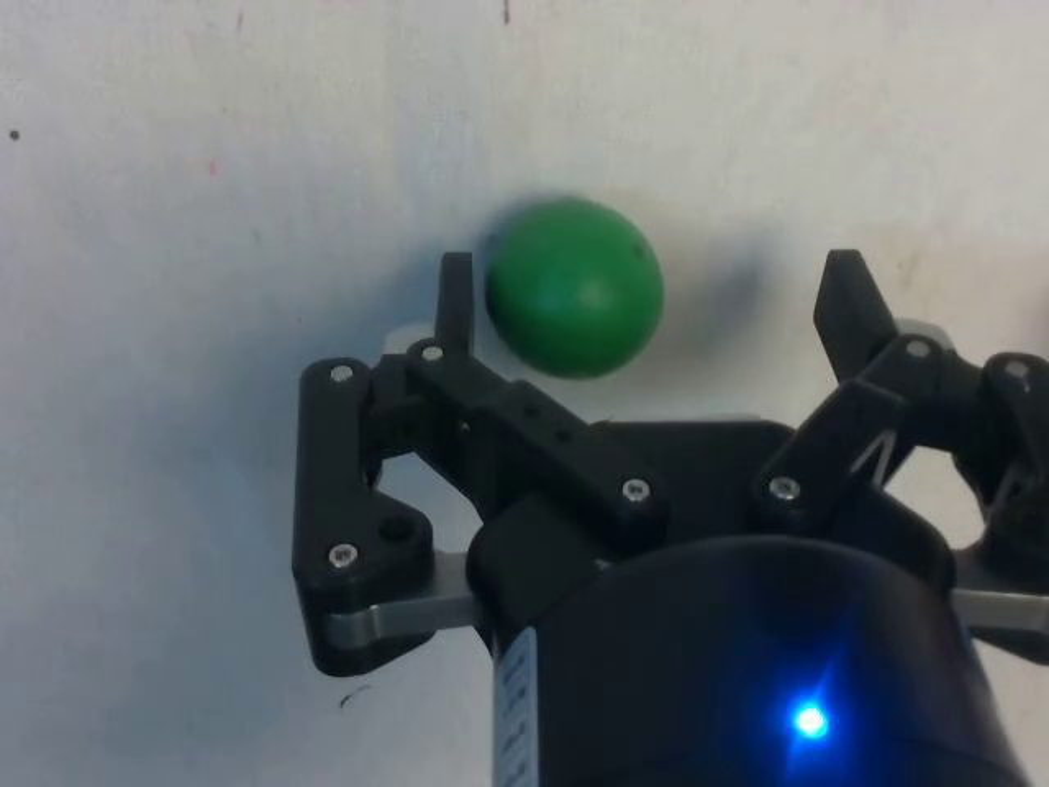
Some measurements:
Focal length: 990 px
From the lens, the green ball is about 227 mm away.
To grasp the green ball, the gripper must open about 43 mm.
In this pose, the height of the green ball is 40 mm.
